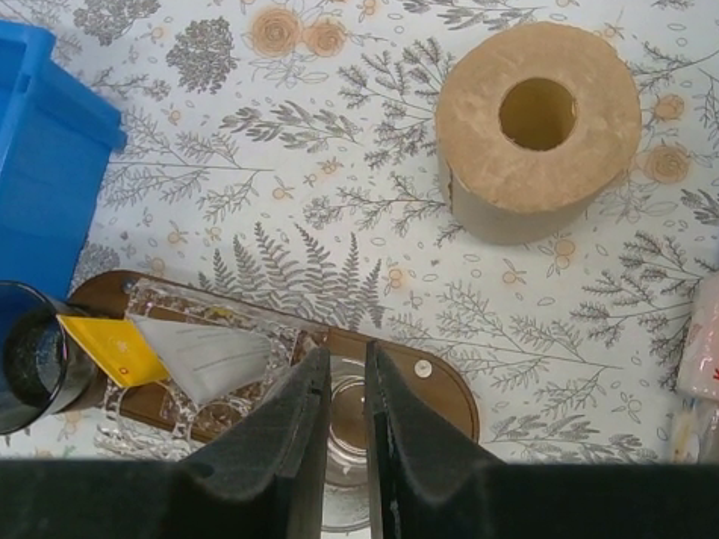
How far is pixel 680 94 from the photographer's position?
0.407 m

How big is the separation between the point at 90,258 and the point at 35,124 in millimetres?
119

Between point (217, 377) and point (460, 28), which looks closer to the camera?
point (217, 377)

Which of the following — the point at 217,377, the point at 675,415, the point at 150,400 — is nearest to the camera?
the point at 217,377

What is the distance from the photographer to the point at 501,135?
315 millimetres

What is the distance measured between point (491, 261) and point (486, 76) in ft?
0.449

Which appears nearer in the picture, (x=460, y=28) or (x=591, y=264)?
(x=591, y=264)

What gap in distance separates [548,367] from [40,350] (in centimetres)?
33.3

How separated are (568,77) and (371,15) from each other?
19.1cm

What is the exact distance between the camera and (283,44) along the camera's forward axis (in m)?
0.457

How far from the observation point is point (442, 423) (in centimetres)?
9.6

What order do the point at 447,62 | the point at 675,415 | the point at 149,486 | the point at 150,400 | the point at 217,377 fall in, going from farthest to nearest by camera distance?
1. the point at 447,62
2. the point at 150,400
3. the point at 675,415
4. the point at 217,377
5. the point at 149,486

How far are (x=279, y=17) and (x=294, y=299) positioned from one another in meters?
0.218

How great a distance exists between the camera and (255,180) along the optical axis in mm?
448

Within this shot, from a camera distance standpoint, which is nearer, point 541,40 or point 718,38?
point 541,40

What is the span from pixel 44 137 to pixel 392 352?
0.271m

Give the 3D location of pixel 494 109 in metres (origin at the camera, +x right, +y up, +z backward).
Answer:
(0.071, 0.085, -0.318)

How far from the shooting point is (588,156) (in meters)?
0.307

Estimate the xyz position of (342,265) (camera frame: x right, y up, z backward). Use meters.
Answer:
(-0.012, 0.003, -0.430)

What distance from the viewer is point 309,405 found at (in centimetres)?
11.1

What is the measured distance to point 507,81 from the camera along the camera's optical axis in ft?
1.045

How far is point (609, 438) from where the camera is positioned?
0.388 m

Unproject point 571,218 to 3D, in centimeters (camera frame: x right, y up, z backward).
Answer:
(12.9, 3.1, -36.3)
